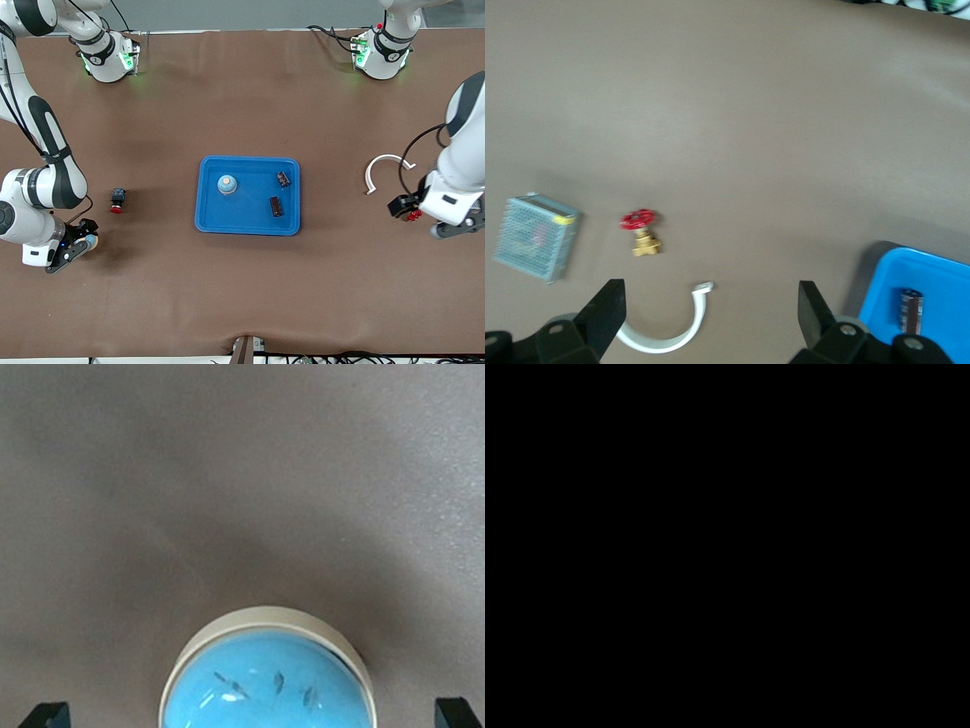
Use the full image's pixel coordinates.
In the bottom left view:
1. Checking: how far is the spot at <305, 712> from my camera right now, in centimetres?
roughly 15.9 centimetres
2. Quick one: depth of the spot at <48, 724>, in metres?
roughly 0.144 metres
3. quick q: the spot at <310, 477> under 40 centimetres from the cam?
yes
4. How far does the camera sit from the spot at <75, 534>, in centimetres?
roughly 19.0 centimetres
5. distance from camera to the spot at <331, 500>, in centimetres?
roughly 17.9 centimetres
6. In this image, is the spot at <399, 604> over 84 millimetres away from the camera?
yes
